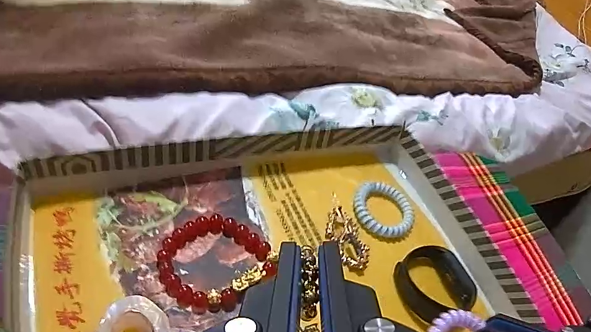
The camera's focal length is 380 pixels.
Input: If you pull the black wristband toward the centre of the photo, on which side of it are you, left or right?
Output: left
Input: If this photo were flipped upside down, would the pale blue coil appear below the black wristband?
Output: yes
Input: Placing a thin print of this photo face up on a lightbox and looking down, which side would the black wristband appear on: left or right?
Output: right
